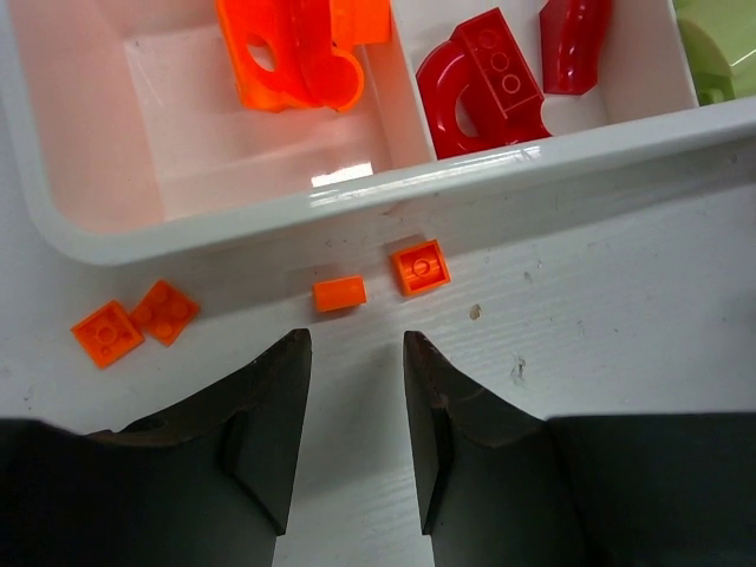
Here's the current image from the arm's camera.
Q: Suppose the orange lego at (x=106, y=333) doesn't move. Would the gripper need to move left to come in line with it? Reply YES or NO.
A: YES.
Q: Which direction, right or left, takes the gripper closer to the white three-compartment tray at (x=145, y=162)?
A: Left.
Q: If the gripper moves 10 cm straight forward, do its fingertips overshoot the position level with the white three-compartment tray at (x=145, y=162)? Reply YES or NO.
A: YES.
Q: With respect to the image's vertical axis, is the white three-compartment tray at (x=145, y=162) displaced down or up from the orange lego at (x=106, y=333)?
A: Up.
